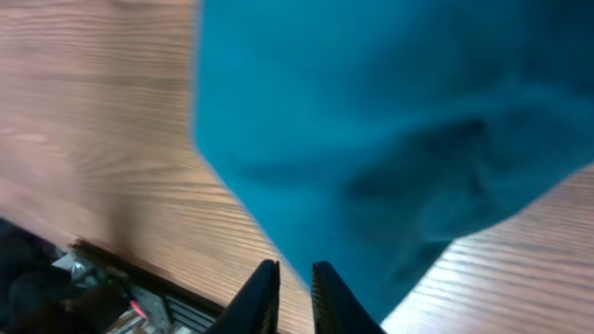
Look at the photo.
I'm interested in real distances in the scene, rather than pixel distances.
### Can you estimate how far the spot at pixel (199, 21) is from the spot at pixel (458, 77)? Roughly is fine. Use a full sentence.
Measured in 3D, the distance from the spot at pixel (458, 77) to the spot at pixel (199, 21) is 186 millimeters.

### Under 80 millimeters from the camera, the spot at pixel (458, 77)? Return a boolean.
false

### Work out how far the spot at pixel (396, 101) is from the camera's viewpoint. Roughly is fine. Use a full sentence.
Looking through the camera, the spot at pixel (396, 101) is about 176 millimeters away.

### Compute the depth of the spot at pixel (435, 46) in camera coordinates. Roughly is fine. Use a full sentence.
The z-distance from the camera to the spot at pixel (435, 46) is 159 millimeters.

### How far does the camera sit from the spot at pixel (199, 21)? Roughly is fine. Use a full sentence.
The photo places the spot at pixel (199, 21) at a depth of 230 millimeters.

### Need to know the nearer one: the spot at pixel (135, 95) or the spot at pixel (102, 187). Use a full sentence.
When the spot at pixel (135, 95) and the spot at pixel (102, 187) are compared by distance to the camera, the closer is the spot at pixel (135, 95).

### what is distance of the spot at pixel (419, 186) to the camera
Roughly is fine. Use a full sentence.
The distance from the camera to the spot at pixel (419, 186) is 189 millimeters.

